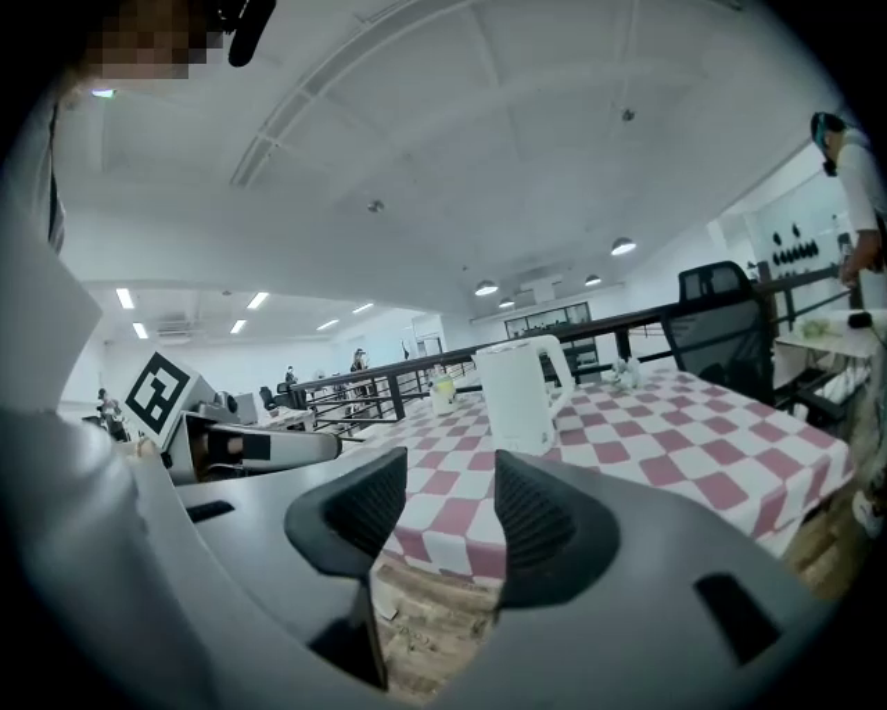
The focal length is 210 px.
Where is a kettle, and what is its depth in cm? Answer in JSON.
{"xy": [521, 415], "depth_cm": 41.2}
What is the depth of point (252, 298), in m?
3.193
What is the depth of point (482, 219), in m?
3.642
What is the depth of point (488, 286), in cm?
430.9
